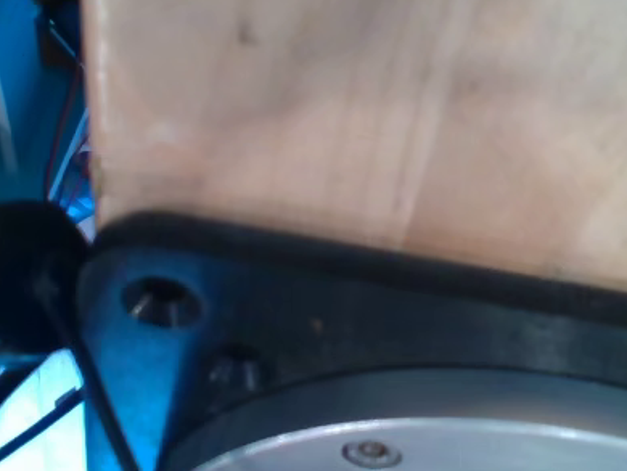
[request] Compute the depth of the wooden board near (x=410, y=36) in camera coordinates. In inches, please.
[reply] 4 in
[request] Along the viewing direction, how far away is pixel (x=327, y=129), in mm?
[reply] 112 mm
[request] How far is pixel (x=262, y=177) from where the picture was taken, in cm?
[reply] 12 cm
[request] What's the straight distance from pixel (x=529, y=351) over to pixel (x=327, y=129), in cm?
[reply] 4 cm
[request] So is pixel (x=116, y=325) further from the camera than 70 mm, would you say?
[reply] yes
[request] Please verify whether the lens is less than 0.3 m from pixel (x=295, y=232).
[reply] yes
